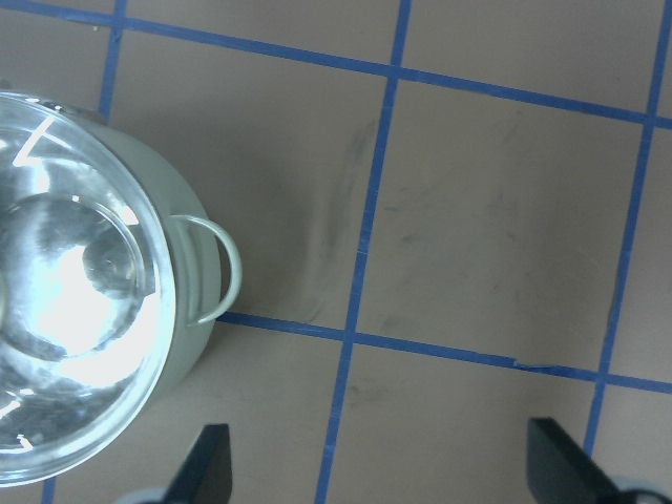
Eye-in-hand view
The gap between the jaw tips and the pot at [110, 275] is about 0.30 meters.
